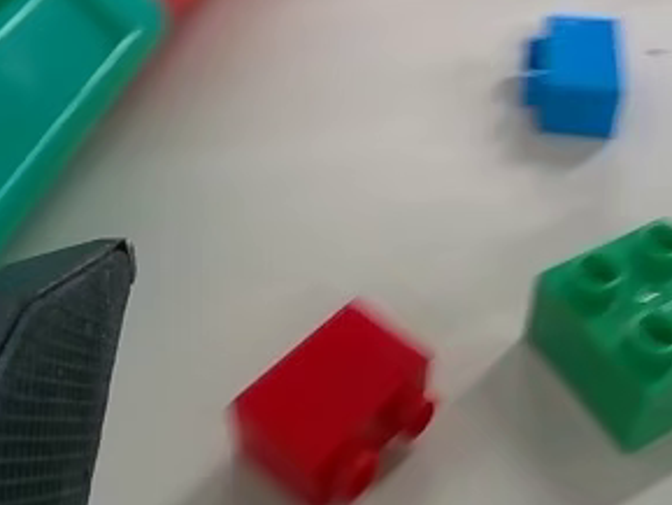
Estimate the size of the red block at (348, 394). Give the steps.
Physical size ≈ 3.2 cm
Opposite edges: (271, 475), (403, 338)
Size in pixels = √((403 − 271)² + (475 − 338)²) = 190 px
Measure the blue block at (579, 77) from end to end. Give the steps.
Physical size ≈ 2.5 cm
Opposite edges: (522, 77), (624, 77)
Size in pixels = 624 − 522 = 102 px
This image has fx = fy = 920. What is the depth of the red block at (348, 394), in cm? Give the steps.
Distance from the camera = focal length × physical size / size in pixels = 920 × 3.2 / 190 = 15.5 cm
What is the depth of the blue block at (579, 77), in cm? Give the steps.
Distance from the camera = focal length × physical size / size in pixels = 920 × 2.5 / 102 = 22.5 cm
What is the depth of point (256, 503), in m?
0.157
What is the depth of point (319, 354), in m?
0.160
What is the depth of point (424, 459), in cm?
16.3
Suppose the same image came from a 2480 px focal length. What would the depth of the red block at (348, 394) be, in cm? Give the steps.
Distance from the camera = focal length × physical size / size in pixels = 2480 × 3.2 / 190 = 41.8 cm
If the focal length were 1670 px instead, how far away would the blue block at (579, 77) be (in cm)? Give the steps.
Distance from the camera = focal length × physical size / size in pixels = 1670 × 2.5 / 102 = 40.9 cm
